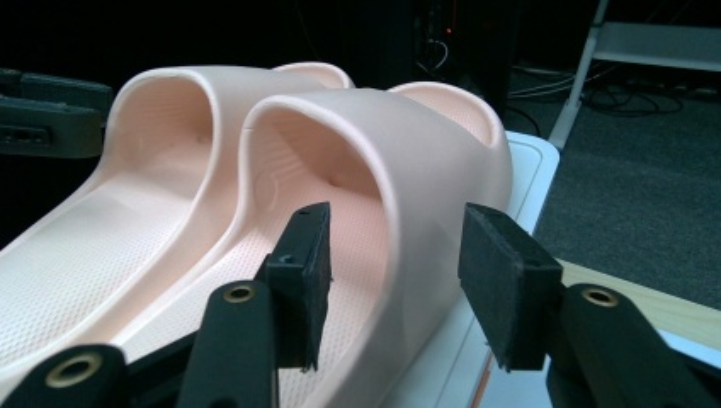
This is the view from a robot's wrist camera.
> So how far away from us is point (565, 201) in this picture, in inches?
About 52.5 in
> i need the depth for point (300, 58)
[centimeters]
About 146.3 cm
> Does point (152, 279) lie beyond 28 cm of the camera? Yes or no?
No
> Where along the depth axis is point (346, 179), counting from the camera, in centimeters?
About 19.9 cm
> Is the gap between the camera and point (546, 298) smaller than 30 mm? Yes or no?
No
